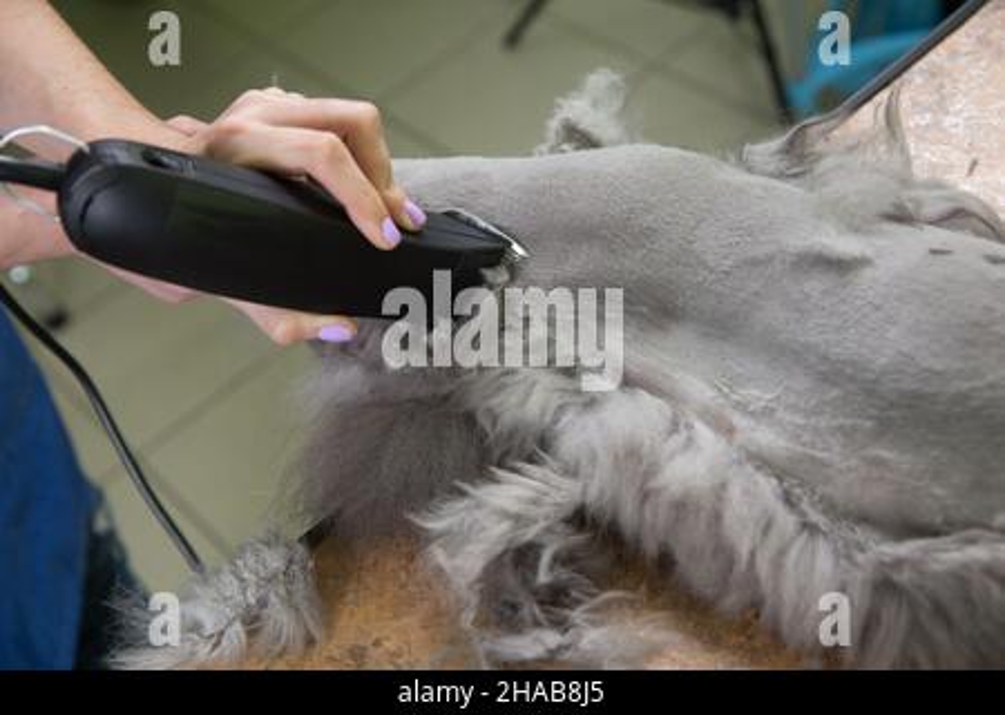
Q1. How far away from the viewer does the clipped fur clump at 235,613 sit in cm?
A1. 57.9

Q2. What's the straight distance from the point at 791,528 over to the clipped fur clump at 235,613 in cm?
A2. 21.7

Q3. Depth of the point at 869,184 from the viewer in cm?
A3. 61.2

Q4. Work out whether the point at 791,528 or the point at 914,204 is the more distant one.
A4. point at 914,204

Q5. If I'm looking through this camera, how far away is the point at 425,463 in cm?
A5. 57.9

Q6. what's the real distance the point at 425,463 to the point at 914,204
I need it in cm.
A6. 23.1

